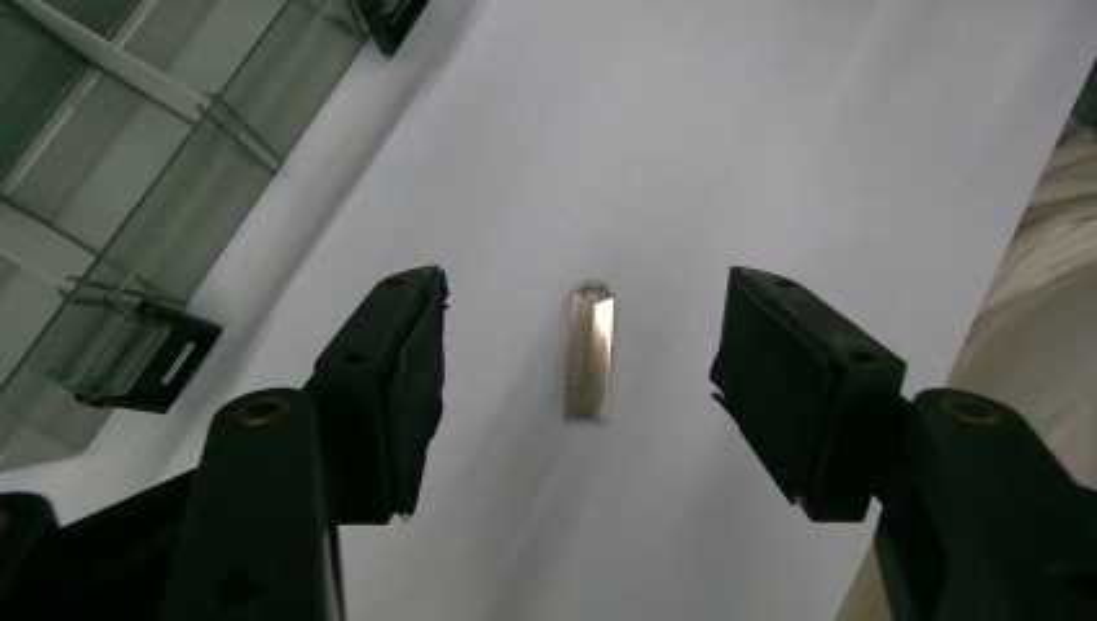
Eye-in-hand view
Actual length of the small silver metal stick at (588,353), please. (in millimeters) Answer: roughly 38 mm
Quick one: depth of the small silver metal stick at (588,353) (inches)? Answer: roughly 6.2 in
